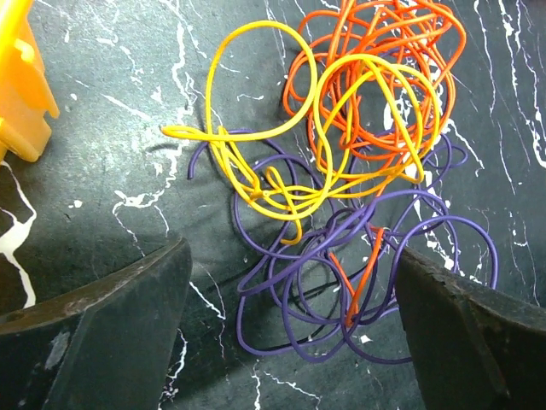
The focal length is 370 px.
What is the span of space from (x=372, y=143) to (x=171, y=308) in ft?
0.377

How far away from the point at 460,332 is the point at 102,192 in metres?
0.129

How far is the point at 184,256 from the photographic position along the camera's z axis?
14.5cm

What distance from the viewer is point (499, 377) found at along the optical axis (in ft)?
0.227

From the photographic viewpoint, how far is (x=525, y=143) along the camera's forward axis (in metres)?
0.260

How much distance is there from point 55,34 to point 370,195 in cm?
15.5

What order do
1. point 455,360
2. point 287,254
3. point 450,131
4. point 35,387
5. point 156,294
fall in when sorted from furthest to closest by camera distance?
point 450,131 → point 287,254 → point 156,294 → point 455,360 → point 35,387

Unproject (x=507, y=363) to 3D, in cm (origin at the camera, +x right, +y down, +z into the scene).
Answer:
(4.4, 3.0, 6.7)

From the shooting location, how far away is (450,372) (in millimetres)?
92

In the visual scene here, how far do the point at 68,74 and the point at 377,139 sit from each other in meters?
0.133

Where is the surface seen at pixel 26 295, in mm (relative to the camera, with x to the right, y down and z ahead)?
(-86, 32, 132)

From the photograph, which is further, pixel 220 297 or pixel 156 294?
pixel 220 297

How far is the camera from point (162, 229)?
0.152 meters

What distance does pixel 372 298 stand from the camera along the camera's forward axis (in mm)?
198

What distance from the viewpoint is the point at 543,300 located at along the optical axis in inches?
10.53

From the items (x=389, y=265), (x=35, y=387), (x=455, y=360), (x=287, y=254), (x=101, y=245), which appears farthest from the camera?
(x=389, y=265)

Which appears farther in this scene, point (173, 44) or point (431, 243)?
point (431, 243)

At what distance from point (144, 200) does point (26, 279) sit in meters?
0.048

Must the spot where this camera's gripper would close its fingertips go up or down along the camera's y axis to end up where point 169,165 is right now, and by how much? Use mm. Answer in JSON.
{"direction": "up", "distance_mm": 35}

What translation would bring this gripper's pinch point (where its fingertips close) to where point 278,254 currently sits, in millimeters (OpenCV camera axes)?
(-4, 2, 12)

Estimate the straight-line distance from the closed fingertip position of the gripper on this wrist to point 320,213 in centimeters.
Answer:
4.1

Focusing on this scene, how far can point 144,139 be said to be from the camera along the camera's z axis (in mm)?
150

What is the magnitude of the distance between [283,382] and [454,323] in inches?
4.24

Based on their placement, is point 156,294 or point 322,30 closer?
point 156,294

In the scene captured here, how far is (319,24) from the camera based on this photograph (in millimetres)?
186

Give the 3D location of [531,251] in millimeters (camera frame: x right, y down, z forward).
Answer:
(192, 35, 261)

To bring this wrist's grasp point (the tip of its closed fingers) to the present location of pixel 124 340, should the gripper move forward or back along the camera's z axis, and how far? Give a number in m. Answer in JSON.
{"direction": "back", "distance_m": 0.054}
